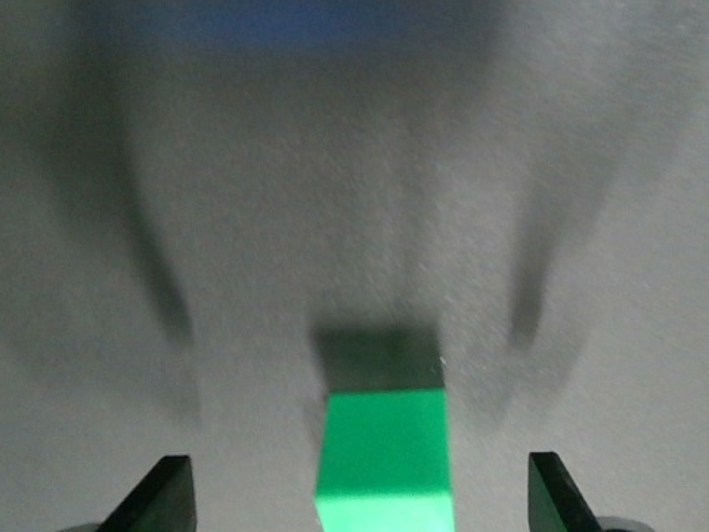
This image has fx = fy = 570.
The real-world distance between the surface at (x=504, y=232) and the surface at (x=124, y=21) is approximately 3 in.
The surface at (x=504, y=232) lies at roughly 5 in from the camera.
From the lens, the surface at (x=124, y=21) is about 4 in away.
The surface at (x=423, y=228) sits 5 in from the camera.
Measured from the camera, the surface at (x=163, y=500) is 5 in away.
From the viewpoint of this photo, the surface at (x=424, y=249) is 5 in away.
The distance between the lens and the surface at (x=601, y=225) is 5 in.
